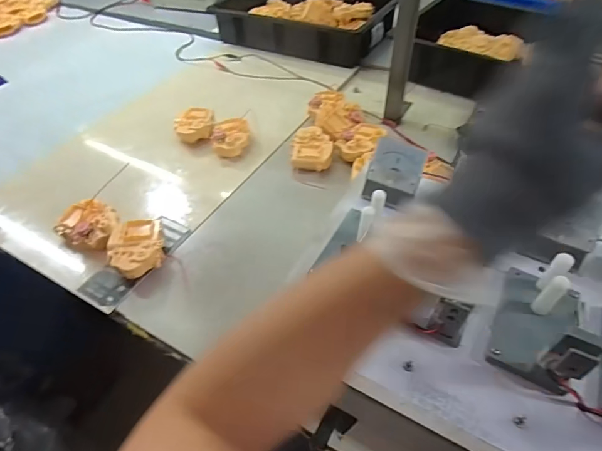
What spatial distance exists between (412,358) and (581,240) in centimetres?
23.3

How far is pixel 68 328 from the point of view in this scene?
99.7 centimetres

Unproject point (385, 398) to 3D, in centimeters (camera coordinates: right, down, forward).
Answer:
(7.5, 15.4, 34.9)

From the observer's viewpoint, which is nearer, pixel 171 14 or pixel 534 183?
pixel 534 183

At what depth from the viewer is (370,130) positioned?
70.6 cm

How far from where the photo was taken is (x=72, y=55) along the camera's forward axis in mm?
1241

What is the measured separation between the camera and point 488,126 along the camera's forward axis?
200 mm

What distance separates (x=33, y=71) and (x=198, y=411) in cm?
139.7

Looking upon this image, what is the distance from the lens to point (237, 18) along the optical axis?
1060 millimetres

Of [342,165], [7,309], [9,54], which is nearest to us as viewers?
[342,165]

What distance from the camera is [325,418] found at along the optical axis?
0.398 m

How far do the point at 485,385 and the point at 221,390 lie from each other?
0.257 m

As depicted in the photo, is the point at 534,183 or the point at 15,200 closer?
the point at 534,183

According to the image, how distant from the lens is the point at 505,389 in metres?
0.353

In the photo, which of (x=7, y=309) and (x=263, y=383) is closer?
(x=263, y=383)

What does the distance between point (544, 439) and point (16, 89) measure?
5.019 ft

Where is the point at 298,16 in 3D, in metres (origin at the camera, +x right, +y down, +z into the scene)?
(-0.009, -0.605, 1.126)

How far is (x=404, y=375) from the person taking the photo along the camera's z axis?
0.361 meters

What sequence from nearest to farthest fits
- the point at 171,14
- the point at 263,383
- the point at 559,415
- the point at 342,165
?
the point at 263,383 → the point at 559,415 → the point at 342,165 → the point at 171,14

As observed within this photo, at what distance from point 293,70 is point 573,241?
2.486 ft

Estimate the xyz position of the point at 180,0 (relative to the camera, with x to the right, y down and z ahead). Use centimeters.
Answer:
(-42.4, -79.4, 136.4)

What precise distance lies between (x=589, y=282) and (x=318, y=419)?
0.331 m

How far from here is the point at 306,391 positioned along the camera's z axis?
242 millimetres
